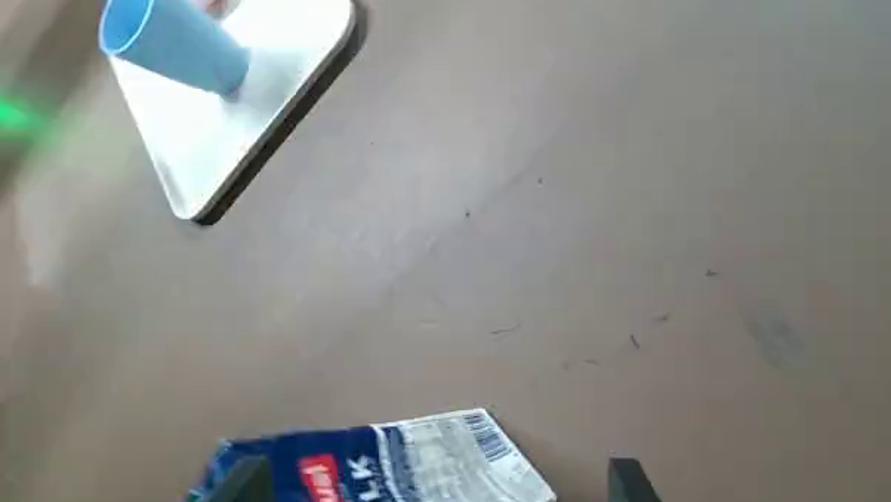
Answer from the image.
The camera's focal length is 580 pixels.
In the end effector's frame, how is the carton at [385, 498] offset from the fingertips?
Left 0.030 m, then down 0.054 m, then forward 0.080 m.
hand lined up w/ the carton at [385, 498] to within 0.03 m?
Nope.
